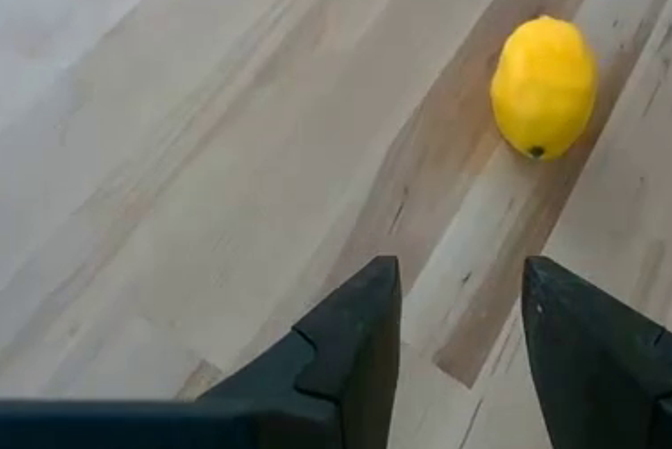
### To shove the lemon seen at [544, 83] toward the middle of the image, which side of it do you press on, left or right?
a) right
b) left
a) right

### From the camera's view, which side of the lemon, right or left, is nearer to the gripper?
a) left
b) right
a) left

